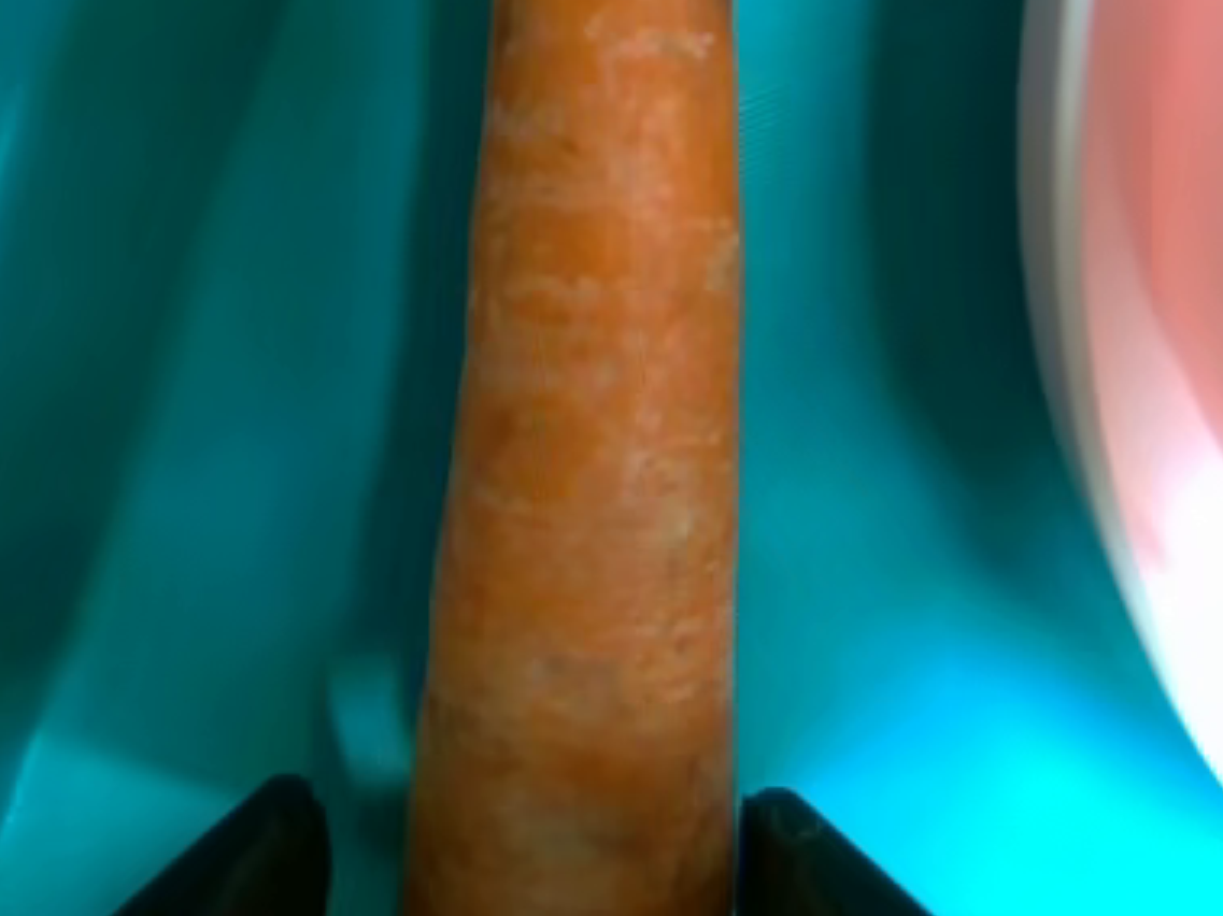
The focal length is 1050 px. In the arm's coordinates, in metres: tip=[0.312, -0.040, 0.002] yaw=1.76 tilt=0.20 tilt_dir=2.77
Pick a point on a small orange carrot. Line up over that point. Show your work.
Small orange carrot: pixel (572, 782)
Where the gripper would land: (524, 831)
Offset right in the picture ≈ 0.002 m
Offset up in the picture ≈ 0.015 m
Picture right, in the arm's axes = (cos(yaw), sin(yaw)) = (cos(1.76), sin(1.76)) = (-0.188, 0.982)
Picture up, in the arm's axes = (-sin(yaw), cos(yaw)) = (-0.982, -0.188)
Move = offset right × picture right + offset up × picture up = 0.002 × (-0.188, 0.982) + 0.015 × (-0.982, -0.188) = (-0.015, -0.001) m
New position = tip + move = (0.312, -0.040) + (-0.015, -0.001) = (0.297, -0.041) m
Distance to move = √((-0.015)² + (-0.001)²) = 0.015 m
Already lined up (within 0.02 m)? 0.015 < 0.02, so yes
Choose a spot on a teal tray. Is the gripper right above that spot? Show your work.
Teal tray: pixel (133, 524)
Where the gripper would land: (524, 831)
Offset right in the picture ≈ -0.034 m
Offset up in the picture ≈ 0.028 m
Picture right, in the arm's axes = (cos(yaw), sin(yaw)) = (cos(1.76), sin(1.76)) = (-0.188, 0.982)
Picture up, in the arm's axes = (-sin(yaw), cos(yaw)) = (-0.982, -0.188)
Move = offset right × picture right + offset up × picture up = -0.034 × (-0.188, 0.982) + 0.028 × (-0.982, -0.188) = (-0.021, -0.039) m
New position = tip + move = (0.312, -0.040) + (-0.021, -0.039) = (0.291, -0.079) m
Distance to move = √((-0.021)² + (-0.039)²) = 0.044 m
Lined up (within 0.02 m)? 0.044 ≥ 0.02, so no
